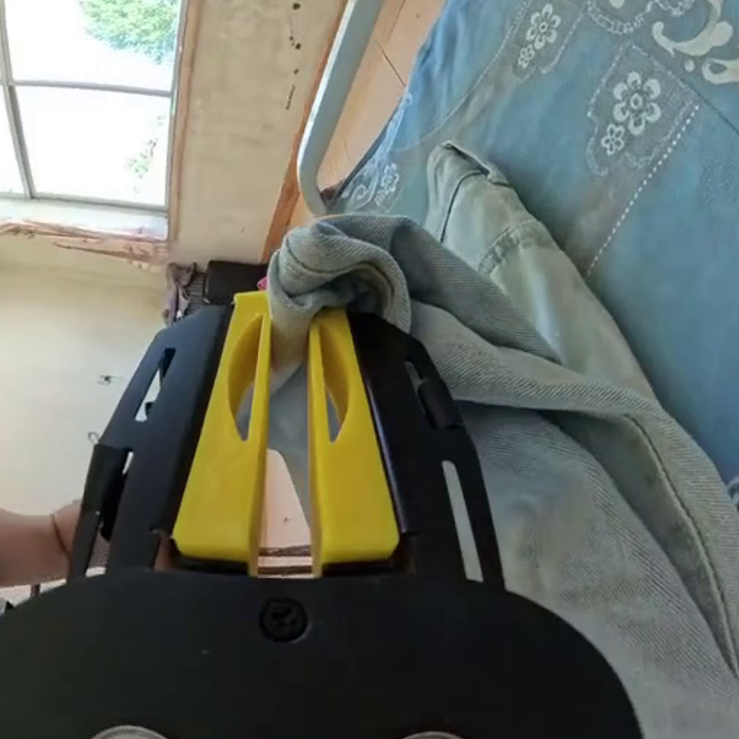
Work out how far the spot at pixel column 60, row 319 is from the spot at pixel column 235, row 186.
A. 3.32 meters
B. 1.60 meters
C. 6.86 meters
B
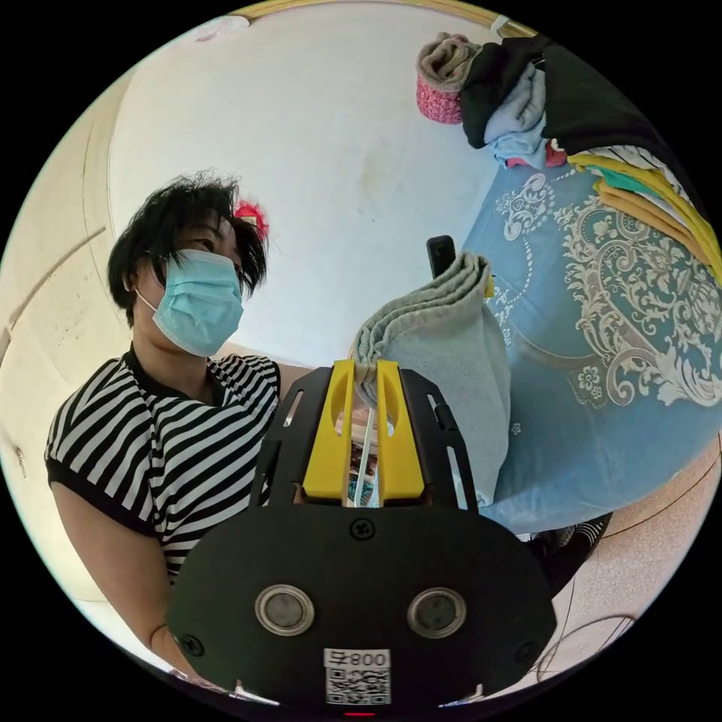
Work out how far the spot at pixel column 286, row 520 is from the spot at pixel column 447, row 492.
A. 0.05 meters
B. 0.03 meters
A
